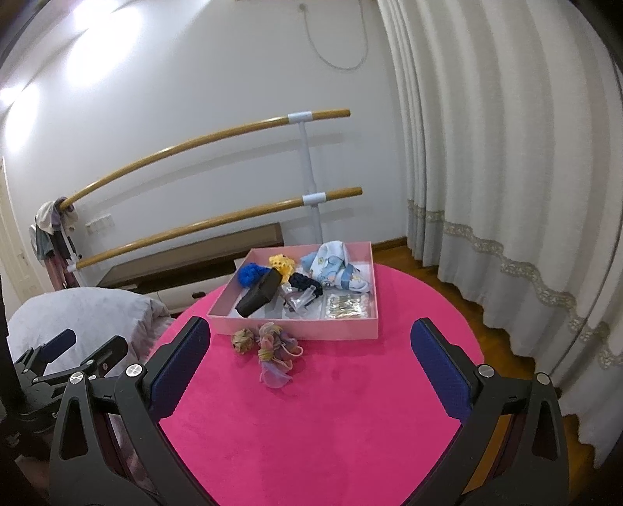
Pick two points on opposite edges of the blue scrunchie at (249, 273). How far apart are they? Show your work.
Physical span ≈ 5.7 cm
Edges: (239, 284), (259, 265)
Apparent span = sqrt((259 - 239)^2 + (284 - 265)^2) = 28 px
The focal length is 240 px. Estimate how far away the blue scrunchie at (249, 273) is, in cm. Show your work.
Distance = focal length * physical span / apparent span = 240 * 5.7 / 28 = 48.9 cm
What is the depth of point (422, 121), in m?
1.105
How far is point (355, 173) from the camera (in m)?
1.573
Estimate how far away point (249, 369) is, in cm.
31.3
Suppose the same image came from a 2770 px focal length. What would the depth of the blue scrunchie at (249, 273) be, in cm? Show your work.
Distance = focal length * physical span / apparent span = 2770 * 5.7 / 28 = 563.9 cm
